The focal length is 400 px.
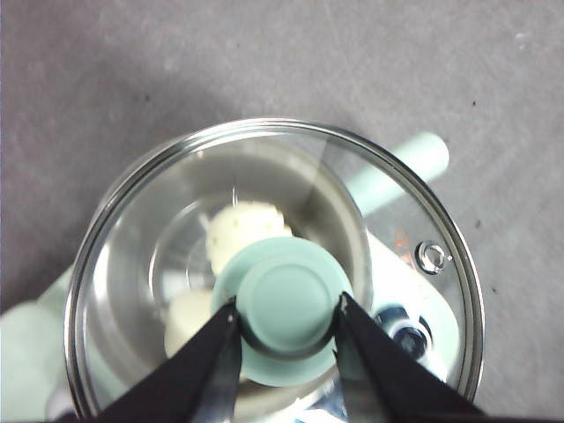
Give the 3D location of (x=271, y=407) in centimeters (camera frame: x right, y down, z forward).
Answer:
(-0.7, 8.2, 16.9)

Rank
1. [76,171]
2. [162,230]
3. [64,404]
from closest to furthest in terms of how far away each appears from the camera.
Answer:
[162,230] < [64,404] < [76,171]

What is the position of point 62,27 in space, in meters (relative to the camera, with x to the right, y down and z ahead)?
(-0.221, -0.180, 0.393)

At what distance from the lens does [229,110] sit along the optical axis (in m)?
0.39

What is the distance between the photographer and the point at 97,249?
15.6cm

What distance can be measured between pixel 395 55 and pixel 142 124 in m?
0.27

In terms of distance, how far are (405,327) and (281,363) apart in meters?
0.20

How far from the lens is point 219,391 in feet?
0.29

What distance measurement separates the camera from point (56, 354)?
0.25 meters

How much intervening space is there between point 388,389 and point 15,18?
0.48 metres

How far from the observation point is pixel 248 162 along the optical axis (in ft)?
0.59

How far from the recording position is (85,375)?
146 millimetres

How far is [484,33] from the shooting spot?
0.44 meters

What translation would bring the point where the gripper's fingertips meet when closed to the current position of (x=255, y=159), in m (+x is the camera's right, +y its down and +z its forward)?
(-0.016, -0.053, 0.055)

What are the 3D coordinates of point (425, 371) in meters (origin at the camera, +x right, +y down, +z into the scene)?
(0.027, 0.032, 0.080)

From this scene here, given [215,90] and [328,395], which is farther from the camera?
[215,90]

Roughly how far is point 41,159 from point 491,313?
432 millimetres

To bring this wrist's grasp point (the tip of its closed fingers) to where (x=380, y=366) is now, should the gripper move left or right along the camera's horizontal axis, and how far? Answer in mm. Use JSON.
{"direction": "right", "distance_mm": 17}

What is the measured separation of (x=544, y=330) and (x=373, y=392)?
1.227 feet

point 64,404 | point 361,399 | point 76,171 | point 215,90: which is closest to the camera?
point 361,399

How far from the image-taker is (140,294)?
17.8 cm

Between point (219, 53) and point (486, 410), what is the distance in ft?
1.36

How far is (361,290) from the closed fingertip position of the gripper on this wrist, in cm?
6.8

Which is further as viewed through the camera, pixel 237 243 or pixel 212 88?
pixel 212 88

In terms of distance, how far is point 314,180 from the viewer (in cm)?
18.4

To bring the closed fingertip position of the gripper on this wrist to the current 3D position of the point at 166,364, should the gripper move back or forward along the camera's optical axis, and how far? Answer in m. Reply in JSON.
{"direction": "back", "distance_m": 0.040}
